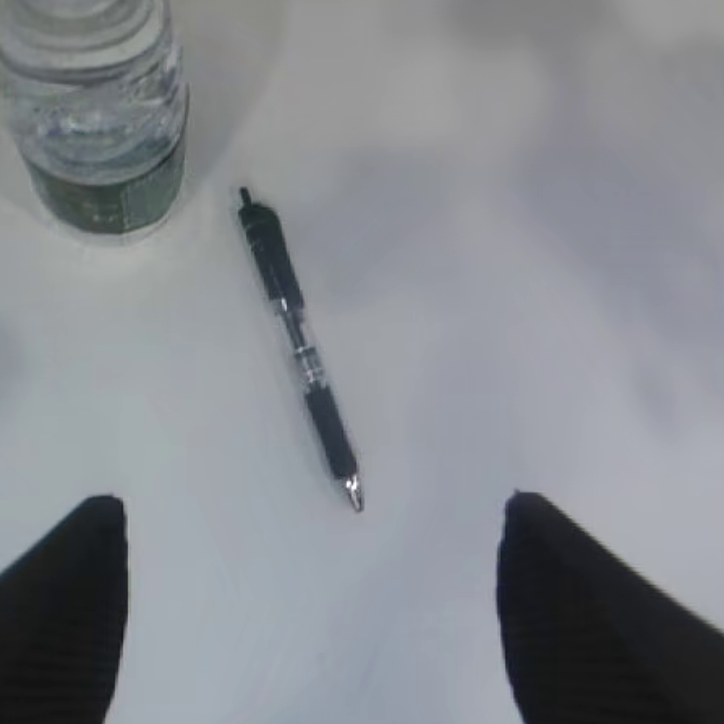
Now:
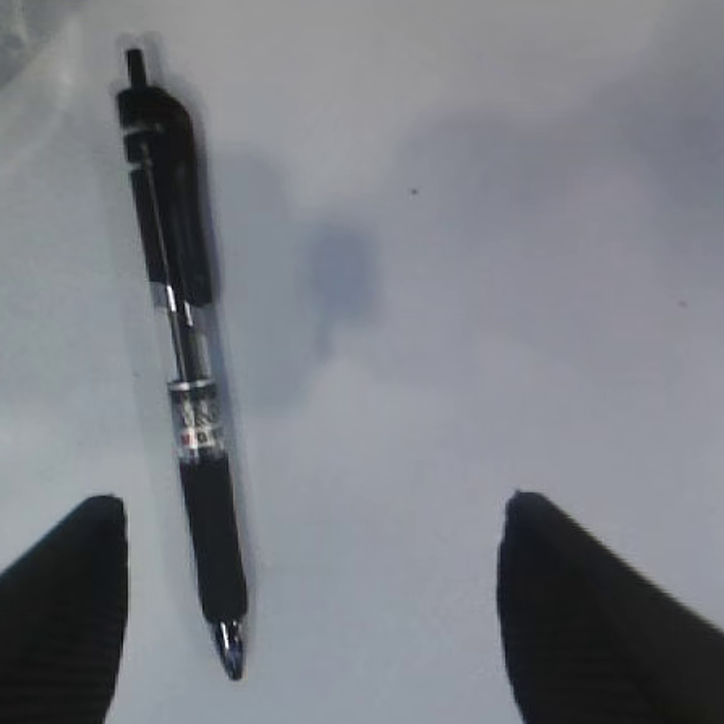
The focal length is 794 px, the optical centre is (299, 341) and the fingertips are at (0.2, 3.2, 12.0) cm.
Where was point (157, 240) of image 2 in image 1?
[271, 276]
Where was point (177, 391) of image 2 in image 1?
[297, 354]
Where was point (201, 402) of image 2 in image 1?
[310, 357]
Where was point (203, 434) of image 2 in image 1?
[315, 373]
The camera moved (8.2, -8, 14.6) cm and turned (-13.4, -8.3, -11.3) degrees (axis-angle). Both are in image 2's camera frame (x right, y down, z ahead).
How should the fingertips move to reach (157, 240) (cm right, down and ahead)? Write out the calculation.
In image 1: (271, 276)
Lens distortion: small
With the camera's turn undone = (271, 276) rotated by (13.4, 8.3, 11.3) degrees = (421, 89)
Parallax in x = 421 - 157 = 264 px
Pixels from centre = 421 - 299 = 122 px
Depth = (focal length * move right - pixels from centre * move ahead) / parallax = (794 * 8.2 - 122 * 14.6) / 264 = (6510.8 - 1781.2) / 264 = 4729.6 / 264 = 17.9 cm
Right of the camera = (x - centre x) * depth / focal length = (157 - 299) * 17.9 / 794 = -3.2 cm
Down from the camera = (y - centre y) * depth / focal length = (240 - 341) * 17.9 / 794 = -2.3 cm
From the fingertips = (right, down, depth) - fingertips = (-3.2, -2.3, 17.9) - (0.2, 3.2, 12.0) = (-3.4, -5.5, 5.9) cm
Between the fingers? no
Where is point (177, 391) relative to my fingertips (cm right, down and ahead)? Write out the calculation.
In image 1: (297, 354)
Lens distortion: small
With the camera's turn undone = (297, 354) rotated by (13.4, 8.3, 11.3) degrees = (430, 177)
Parallax in x = 430 - 177 = 253 px
Pixels from centre = 430 - 299 = 131 px
Depth = (focal length * move right - pixels from centre * move ahead) / parallax = (794 * 8.2 - 131 * 14.6) / 253 = (6510.8 - 1912.6) / 253 = 4598.2 / 253 = 18.2 cm
Right of the camera = (x - centre x) * depth / focal length = (177 - 299) * 18.2 / 794 = -2.8 cm
Down from the camera = (y - centre y) * depth / focal length = (391 - 341) * 18.2 / 794 = 1.1 cm
From the fingertips = (right, down, depth) - fingertips = (-2.8, 1.1, 18.2) - (0.2, 3.2, 12.0) = (-3.0, -2.1, 6.2) cm
Between the fingers? no
